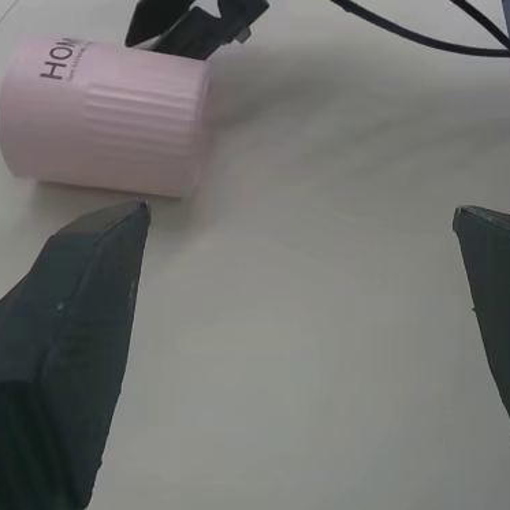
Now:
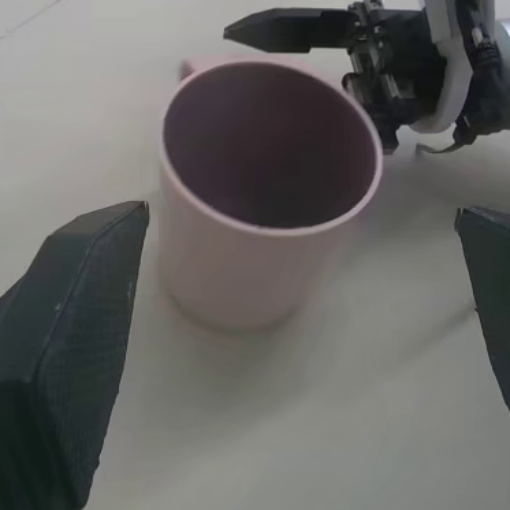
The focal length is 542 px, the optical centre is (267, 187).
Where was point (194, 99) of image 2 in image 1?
moved
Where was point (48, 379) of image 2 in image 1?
on the gripper
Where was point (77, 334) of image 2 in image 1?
on the gripper
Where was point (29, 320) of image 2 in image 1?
on the gripper
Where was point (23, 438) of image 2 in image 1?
on the gripper
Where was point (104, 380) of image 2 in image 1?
on the gripper
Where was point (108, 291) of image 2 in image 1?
on the gripper
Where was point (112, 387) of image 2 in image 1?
on the gripper
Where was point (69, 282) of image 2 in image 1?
on the gripper
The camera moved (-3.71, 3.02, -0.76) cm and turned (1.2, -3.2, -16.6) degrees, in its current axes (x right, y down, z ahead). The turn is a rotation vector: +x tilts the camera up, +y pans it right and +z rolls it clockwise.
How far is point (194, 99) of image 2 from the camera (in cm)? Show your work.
In image 1: it moved, so can't triangulate
Depth ~ 23.6 cm
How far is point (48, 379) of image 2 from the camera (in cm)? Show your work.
In image 1: it moves with the camera, so can't triangulate
Depth ~ 6.1 cm
